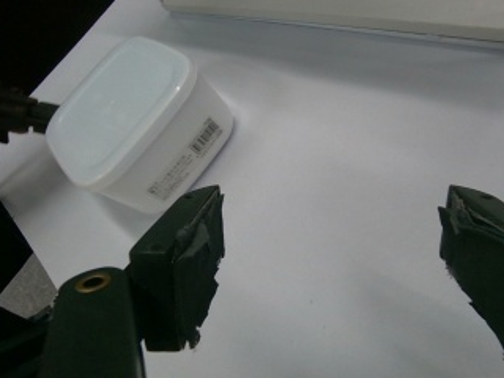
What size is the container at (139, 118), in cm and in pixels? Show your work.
Actual span ≈ 10.4 cm
Opposite edges: (87, 189), (195, 68)
Apparent span = √((195 − 87)² + (189 − 68)²) = 162 px
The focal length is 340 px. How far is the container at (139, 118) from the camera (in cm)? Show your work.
Depth = focal length × actual span ÷ apparent span = 340 × 10.4 ÷ 162 = 21.8 cm
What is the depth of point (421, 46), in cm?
23.3
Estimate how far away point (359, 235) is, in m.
0.192
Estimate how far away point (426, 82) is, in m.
0.218
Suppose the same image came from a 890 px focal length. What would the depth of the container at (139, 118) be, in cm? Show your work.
Depth = focal length × actual span ÷ apparent span = 890 × 10.4 ÷ 162 = 57.1 cm
